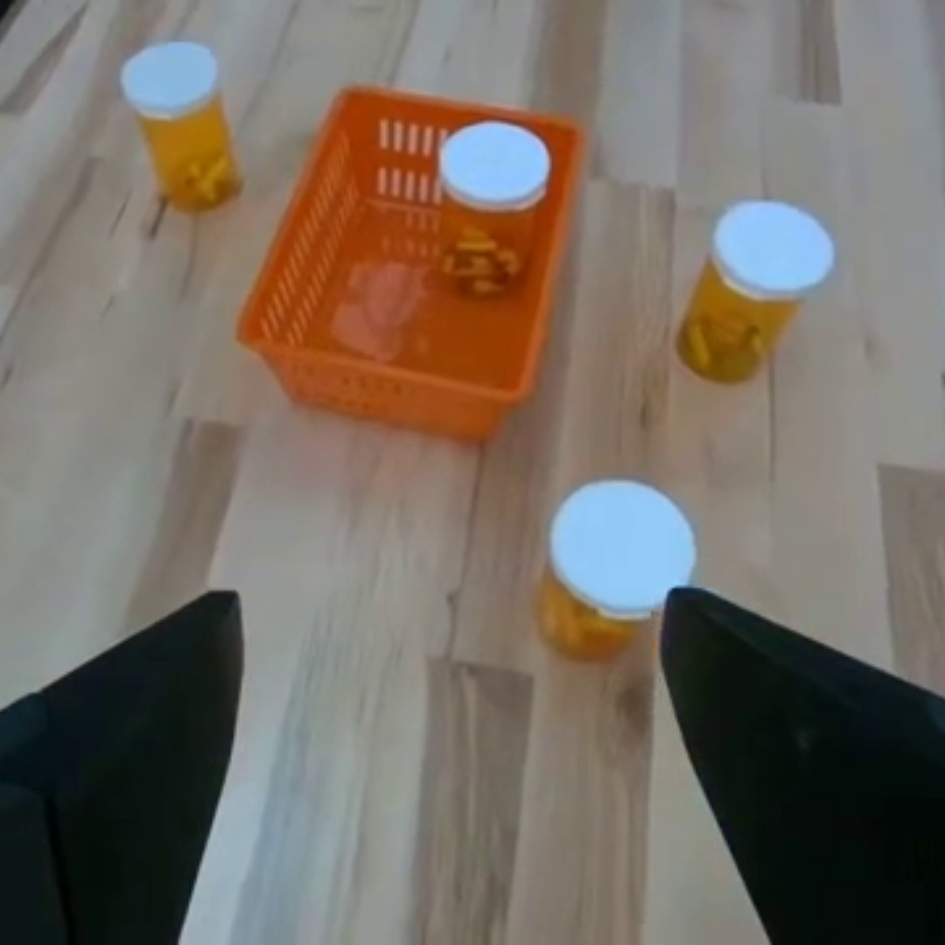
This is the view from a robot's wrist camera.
(1) Which side edge of the image, left or right, would the pill bottle seen at column 773, row 245 reach if pushed sideways along the longest route out?
A) left B) right
Solution: A)
(2) Would a rightward swipe starting at the pill bottle seen at column 773, row 245, as seen by the camera, head toward the white cap seen at column 492, row 161?
A) yes B) no
Solution: B)
